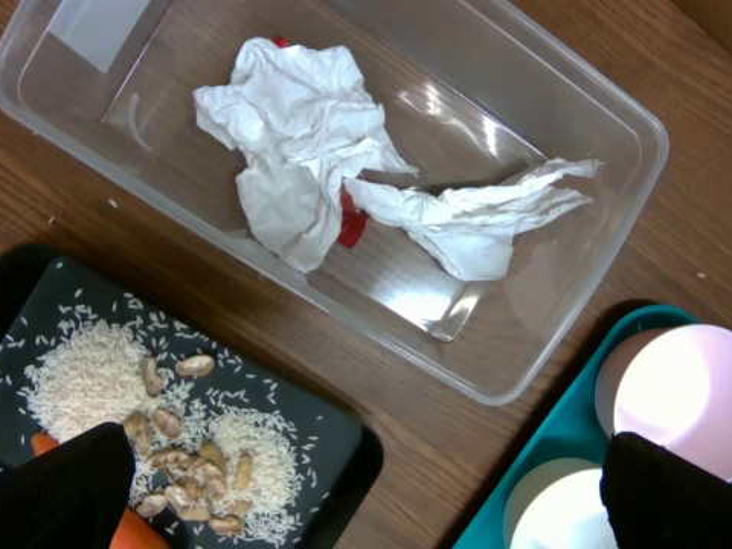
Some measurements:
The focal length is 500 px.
Do you have the napkins in sight? -> yep
